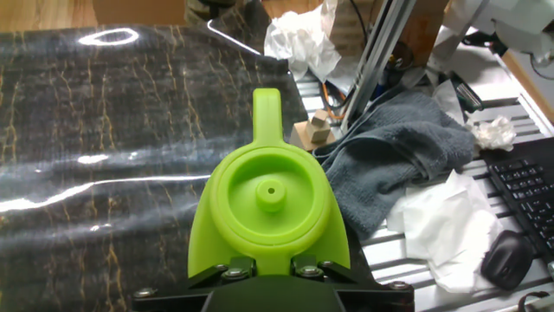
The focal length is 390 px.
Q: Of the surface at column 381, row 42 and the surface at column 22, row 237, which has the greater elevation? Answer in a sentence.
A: The surface at column 381, row 42 is higher.
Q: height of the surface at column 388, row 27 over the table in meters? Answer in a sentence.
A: Its height is 0.240 m.
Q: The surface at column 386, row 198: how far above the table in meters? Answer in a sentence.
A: It's 0.022 m up.
